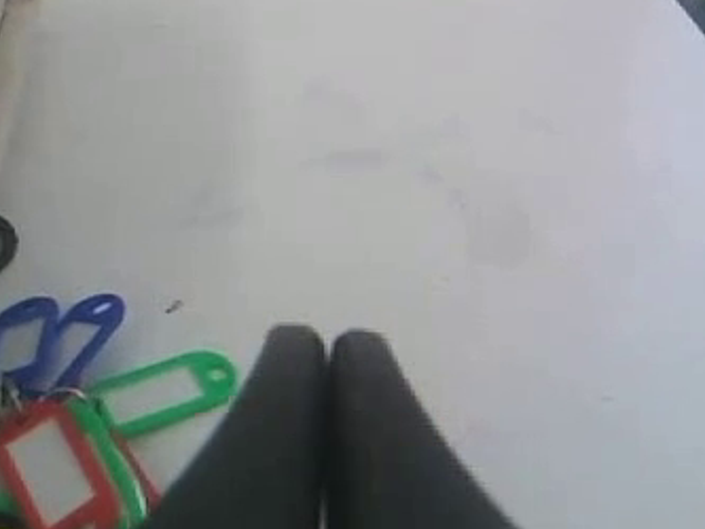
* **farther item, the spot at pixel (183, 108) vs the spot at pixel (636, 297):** The spot at pixel (183, 108)
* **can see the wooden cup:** Nope
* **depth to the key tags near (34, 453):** 293 mm
